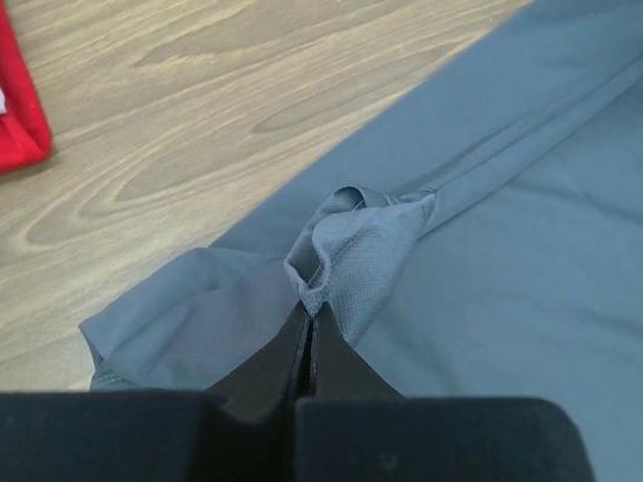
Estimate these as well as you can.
Input: the depth at the spot at pixel (238, 233)?
Output: about 28.9 cm
Input: Compute the depth of the spot at pixel (138, 154) in camera coordinates.
Output: about 29.7 cm
Input: How far does the camera sit from the spot at pixel (272, 245)?
Output: about 28.8 cm
Input: What distance separates the spot at pixel (120, 286) from the camera?
Output: about 28.4 cm
